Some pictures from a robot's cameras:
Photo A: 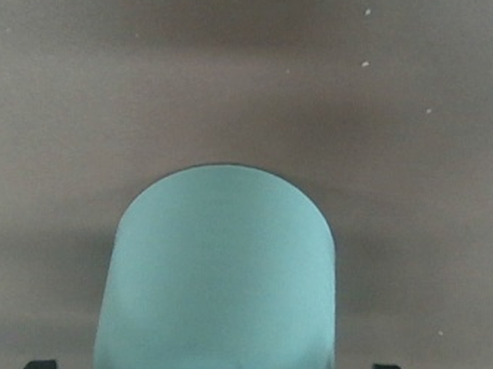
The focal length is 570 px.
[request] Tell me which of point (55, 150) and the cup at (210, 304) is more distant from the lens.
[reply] I think point (55, 150).
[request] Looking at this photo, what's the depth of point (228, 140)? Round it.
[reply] Roughly 18 cm from the viewpoint.
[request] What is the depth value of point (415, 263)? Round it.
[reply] Around 20 cm.
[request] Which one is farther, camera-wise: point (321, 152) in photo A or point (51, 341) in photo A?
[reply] Point (51, 341) in photo A, by depth.
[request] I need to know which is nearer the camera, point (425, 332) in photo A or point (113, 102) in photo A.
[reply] Pretty sure it's point (113, 102) in photo A.
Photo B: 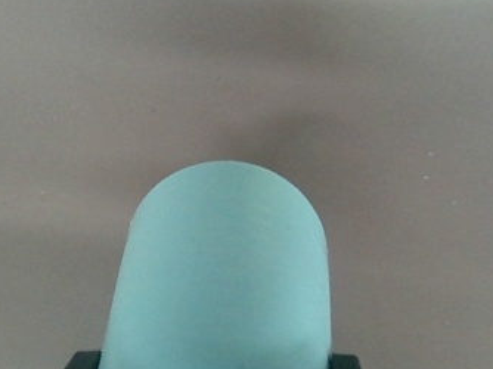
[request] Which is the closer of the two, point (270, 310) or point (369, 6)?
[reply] Point (270, 310), I think.
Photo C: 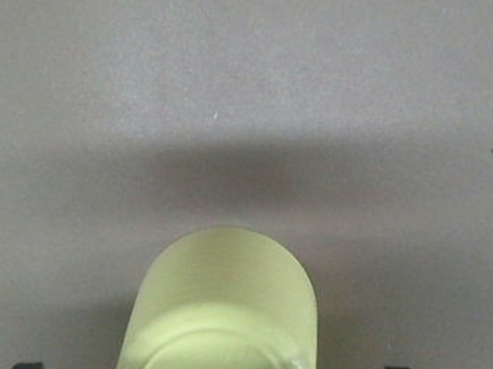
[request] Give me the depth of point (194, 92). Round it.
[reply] It's roughly 23 cm from the lens.
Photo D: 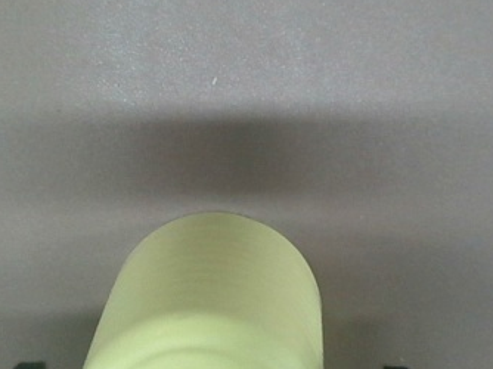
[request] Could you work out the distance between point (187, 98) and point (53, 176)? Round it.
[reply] 5 cm or so.
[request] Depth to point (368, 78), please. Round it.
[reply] About 20 cm.
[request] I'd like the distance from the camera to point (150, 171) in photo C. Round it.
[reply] 24 cm.
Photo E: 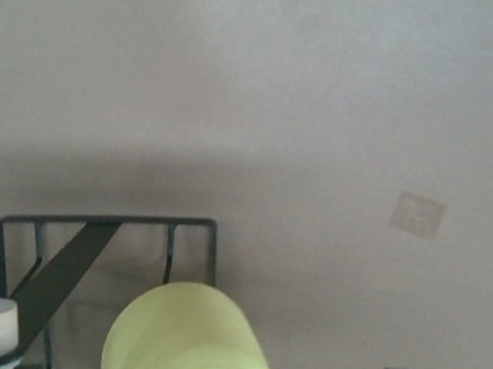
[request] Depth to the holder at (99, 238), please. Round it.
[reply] It's roughly 31 cm from the lens.
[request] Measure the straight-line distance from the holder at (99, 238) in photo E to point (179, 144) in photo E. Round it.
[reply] Around 7 cm, point to point.
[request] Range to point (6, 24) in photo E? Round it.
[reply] Estimated at 32 cm.
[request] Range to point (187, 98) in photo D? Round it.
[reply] About 20 cm from the camera.
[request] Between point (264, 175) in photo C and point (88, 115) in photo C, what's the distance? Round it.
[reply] Just about 8 cm.
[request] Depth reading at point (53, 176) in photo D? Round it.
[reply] 20 cm.
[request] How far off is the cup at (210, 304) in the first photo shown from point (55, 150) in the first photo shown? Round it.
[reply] ~8 cm
